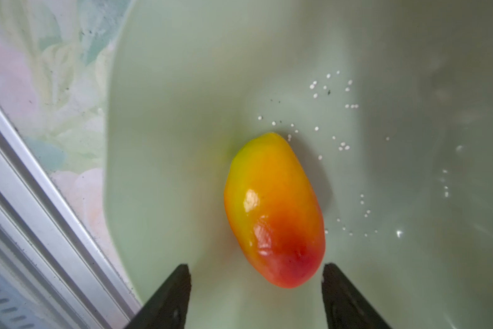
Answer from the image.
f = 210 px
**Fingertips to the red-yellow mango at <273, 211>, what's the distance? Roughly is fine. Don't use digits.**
Three centimetres

